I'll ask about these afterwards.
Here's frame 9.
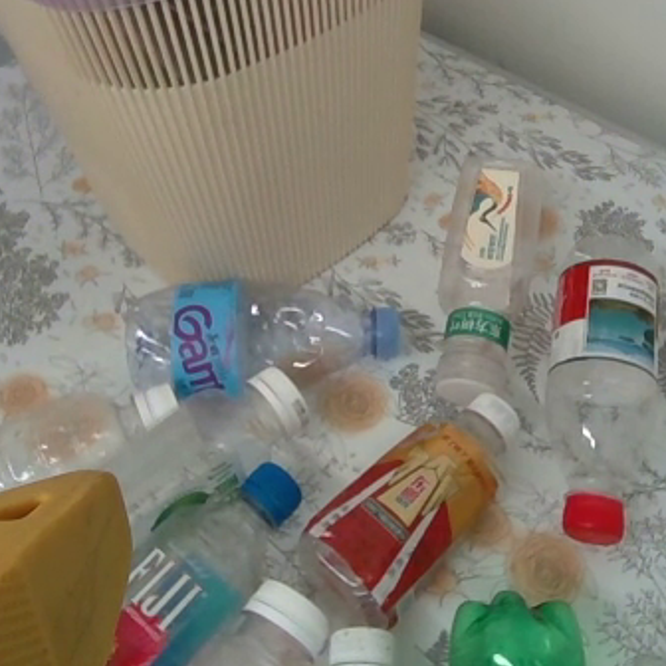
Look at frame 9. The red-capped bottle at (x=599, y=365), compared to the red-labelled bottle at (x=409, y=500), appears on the right side in the image.
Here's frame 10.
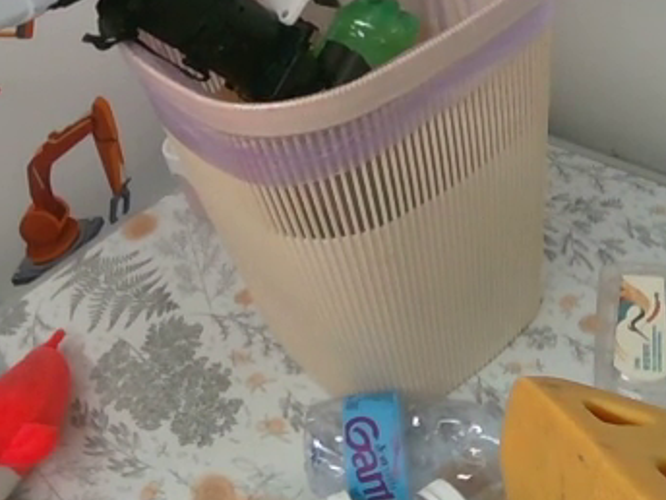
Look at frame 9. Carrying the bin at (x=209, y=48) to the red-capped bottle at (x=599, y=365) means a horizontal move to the right in the frame.
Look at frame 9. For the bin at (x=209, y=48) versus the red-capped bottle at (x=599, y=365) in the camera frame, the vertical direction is up.
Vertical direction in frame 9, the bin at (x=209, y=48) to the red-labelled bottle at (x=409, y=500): down.
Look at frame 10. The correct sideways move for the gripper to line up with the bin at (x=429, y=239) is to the right.
